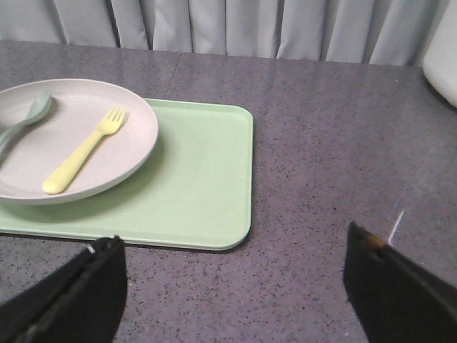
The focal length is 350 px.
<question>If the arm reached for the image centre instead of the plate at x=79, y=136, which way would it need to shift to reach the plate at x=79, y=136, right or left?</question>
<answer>Left</answer>
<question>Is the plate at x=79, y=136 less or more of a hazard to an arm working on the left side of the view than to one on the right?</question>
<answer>More</answer>
